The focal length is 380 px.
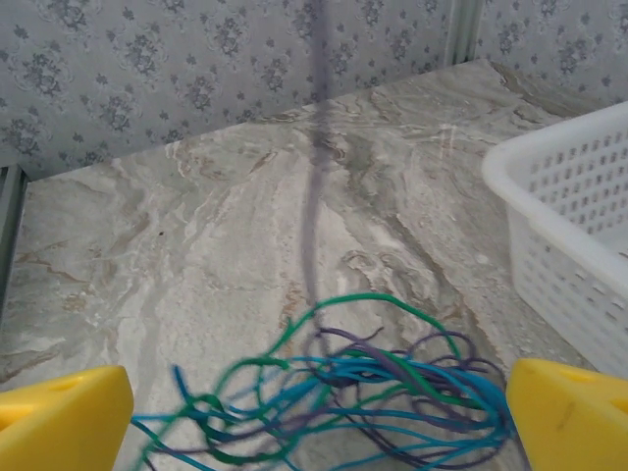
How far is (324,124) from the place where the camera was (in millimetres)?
507

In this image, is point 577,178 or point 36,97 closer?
point 577,178

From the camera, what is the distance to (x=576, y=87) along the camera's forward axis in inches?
21.37

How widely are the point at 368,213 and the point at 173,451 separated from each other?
24.3 cm

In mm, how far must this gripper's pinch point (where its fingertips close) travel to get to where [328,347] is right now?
171

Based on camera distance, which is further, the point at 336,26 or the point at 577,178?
the point at 336,26

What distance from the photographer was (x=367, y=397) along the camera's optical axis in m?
0.23

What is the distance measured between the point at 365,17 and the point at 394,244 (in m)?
0.43

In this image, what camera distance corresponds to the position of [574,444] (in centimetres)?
7.1

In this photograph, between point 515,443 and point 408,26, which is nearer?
point 515,443

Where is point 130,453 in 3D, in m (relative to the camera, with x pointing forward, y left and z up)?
(0.218, 0.106, -0.125)

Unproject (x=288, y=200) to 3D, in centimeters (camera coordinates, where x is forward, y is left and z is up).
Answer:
(38.6, 2.7, 3.6)

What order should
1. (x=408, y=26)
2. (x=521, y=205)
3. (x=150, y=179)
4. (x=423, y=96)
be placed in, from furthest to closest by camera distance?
(x=408, y=26) → (x=423, y=96) → (x=150, y=179) → (x=521, y=205)

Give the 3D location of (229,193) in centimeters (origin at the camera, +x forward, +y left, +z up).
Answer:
(40.5, 9.1, 4.5)

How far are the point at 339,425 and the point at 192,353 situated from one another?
11.1 centimetres

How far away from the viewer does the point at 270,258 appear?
32.8 cm

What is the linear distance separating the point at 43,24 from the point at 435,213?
18.74 inches

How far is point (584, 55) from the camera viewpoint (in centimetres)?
52.0

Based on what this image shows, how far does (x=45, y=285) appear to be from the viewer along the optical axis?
32.5 cm

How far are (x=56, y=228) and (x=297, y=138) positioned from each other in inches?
11.15

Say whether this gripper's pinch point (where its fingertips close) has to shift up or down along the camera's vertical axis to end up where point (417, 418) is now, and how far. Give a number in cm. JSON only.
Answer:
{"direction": "down", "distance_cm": 6.9}

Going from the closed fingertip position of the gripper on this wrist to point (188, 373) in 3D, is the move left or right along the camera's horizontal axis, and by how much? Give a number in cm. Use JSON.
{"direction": "left", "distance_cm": 8.5}

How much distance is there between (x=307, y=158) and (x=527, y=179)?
256 millimetres

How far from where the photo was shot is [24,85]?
0.45 metres

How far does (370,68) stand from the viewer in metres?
0.65

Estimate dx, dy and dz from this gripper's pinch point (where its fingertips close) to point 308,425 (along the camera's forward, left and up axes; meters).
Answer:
(0.128, 0.005, -0.075)

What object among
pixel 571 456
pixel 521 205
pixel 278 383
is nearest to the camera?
pixel 571 456
